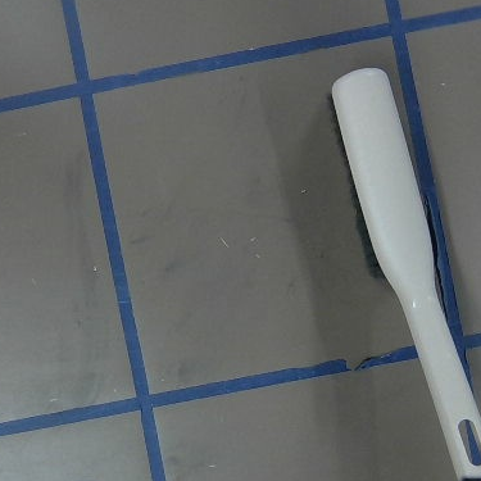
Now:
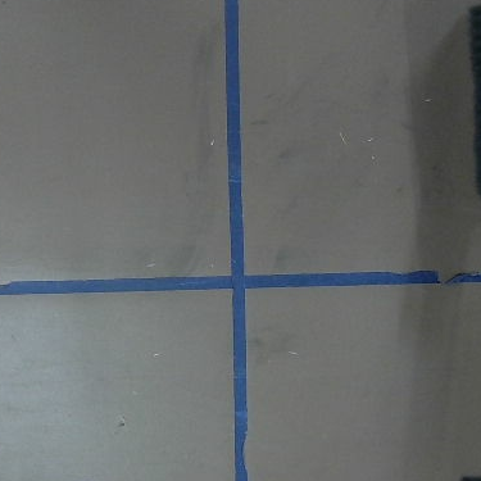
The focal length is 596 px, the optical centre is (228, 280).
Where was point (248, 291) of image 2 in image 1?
[156, 410]
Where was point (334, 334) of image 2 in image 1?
[250, 439]
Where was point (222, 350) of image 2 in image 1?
[140, 474]
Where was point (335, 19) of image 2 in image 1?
[196, 129]
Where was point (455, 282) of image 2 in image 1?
[365, 368]
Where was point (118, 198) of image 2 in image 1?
[11, 337]
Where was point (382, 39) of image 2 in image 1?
[246, 139]
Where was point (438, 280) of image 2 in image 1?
[346, 368]
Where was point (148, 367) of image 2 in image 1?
out of view
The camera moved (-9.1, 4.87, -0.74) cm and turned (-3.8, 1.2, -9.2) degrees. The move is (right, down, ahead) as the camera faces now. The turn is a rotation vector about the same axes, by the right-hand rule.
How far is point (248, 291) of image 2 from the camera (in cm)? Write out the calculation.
Match in image 1: (156, 410)
Lens distortion: small
With the camera's turn undone = (156, 410) rotated by (3.8, -1.2, 9.2) degrees = (128, 356)
Disparity in x = 128 - 248 = -120 px
Pixels from centre = 128 - 228 = -100 px
Depth = (focal length * move right - pixels from centre * move ahead) / disparity = (596 * (-9.1) - (-100) * (-0.74)) / (-120) = (-5423.6 - 74) / (-120) = -5497.6 / (-120) = 45.8 cm
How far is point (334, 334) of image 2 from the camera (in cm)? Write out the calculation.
Match in image 1: (250, 439)
Lens distortion: small
With the camera's turn undone = (250, 439) rotated by (3.8, -1.2, 9.2) degrees = (215, 398)
Disparity in x = 215 - 334 = -119 px
Pixels from centre = 215 - 228 = -13 px
Depth = (focal length * move right - pixels from centre * move ahead) / disparity = (596 * (-9.1) - (-13) * (-0.74)) / (-119) = (-5423.6 - 9.62) / (-119) = -5433.22 / (-119) = 45.7 cm
